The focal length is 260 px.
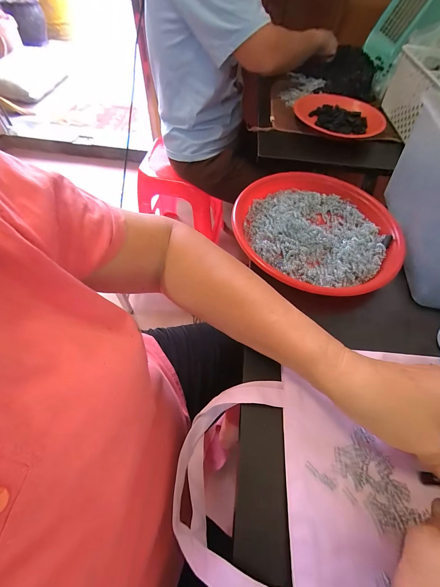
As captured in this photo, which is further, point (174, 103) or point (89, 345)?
point (174, 103)

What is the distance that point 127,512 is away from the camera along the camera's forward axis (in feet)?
0.603

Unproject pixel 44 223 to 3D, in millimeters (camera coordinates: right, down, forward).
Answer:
(-116, -46, 171)

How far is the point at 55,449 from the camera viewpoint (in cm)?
15.5

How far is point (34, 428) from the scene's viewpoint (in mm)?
149

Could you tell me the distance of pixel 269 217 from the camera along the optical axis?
399mm

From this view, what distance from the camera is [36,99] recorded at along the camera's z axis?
206.4 cm

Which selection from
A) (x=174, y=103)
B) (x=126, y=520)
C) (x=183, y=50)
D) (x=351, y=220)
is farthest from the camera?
(x=174, y=103)

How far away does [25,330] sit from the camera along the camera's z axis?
160mm

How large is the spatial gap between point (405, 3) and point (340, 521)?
1.364 m

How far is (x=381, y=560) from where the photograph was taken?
20.1 centimetres

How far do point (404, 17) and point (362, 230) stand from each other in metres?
1.038

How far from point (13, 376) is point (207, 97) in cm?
80.7

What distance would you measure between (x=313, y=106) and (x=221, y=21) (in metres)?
0.268

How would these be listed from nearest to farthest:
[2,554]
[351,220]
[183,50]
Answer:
[2,554] → [351,220] → [183,50]

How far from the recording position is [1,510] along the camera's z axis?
0.131 m

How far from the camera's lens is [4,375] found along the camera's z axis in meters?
0.145

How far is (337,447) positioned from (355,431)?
2.5cm

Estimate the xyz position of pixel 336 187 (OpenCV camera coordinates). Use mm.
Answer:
(196, -177, 434)

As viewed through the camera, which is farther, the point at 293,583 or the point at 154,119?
the point at 154,119

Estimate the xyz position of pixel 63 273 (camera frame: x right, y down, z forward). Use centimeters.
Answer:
(-10.5, -1.4, 17.4)

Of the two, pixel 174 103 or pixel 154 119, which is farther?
pixel 154 119

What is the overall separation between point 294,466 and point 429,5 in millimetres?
1364
